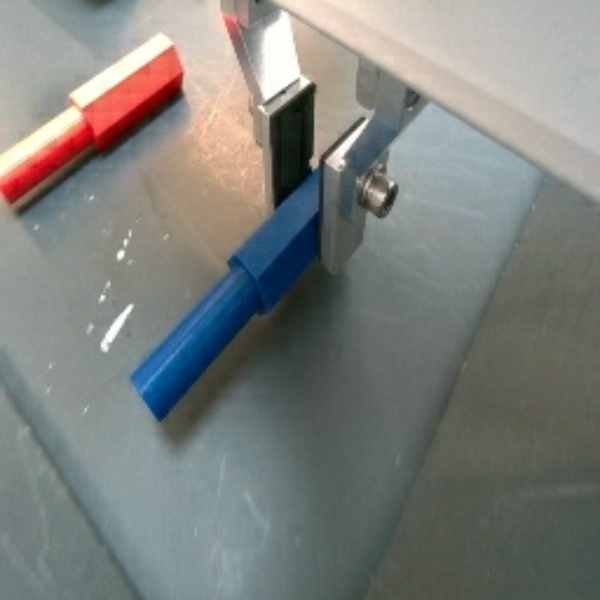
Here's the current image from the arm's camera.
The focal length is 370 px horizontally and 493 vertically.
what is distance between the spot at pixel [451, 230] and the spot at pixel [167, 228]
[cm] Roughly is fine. 13 centimeters
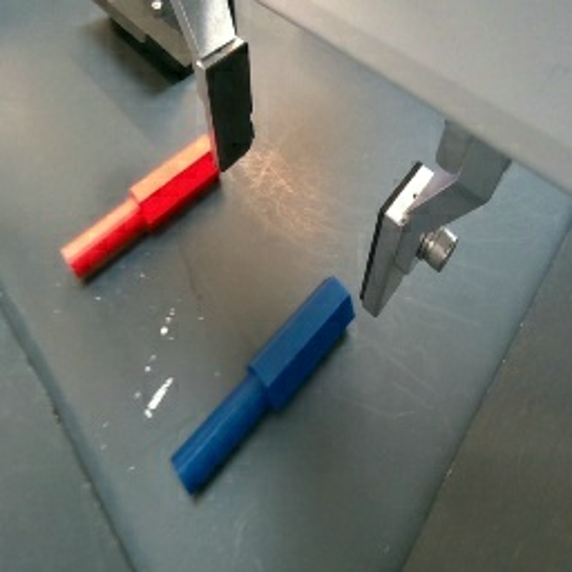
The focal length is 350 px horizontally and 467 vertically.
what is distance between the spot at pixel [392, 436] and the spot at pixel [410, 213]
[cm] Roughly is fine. 9 centimeters
